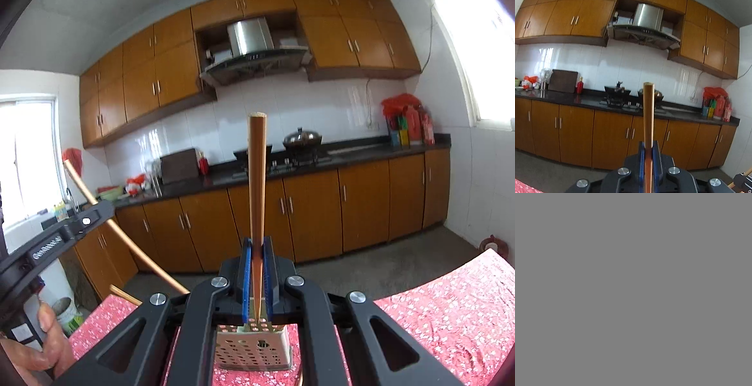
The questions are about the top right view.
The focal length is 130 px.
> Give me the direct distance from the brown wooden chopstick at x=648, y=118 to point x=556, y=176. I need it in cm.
147.1 centimetres
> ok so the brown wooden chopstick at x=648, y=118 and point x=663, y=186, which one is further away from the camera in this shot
the brown wooden chopstick at x=648, y=118
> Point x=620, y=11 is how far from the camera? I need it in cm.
170.8 centimetres
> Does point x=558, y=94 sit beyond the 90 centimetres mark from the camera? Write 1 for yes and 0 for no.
1
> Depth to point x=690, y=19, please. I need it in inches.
58.2 inches
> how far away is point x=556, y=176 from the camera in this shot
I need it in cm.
102.8 centimetres
